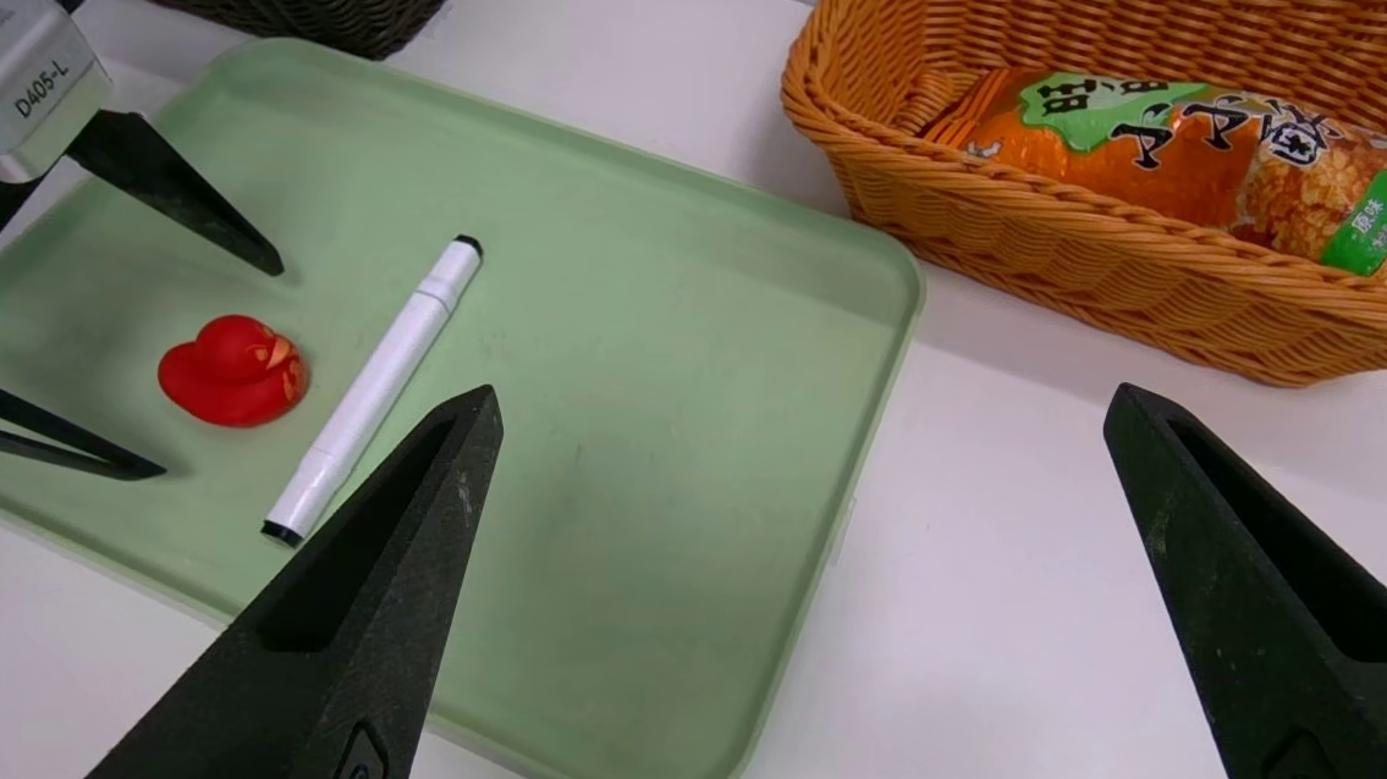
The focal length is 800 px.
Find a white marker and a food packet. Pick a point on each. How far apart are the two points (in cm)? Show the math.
White marker: at (326, 465), depth: about 30.0 cm
Food packet: at (1222, 156), depth: about 31.0 cm
Offset across the image: about 36.8 cm
Depth offset = 31.0 - 30.0 = 1.0 cm
Straight-line distance = sqrt(offset across the image^2 + depth offset^2) = sqrt(36.8^2 + 1.0^2) = 36.8 cm
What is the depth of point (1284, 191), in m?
0.30
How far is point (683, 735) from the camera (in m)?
0.27
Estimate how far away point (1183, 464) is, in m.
0.10
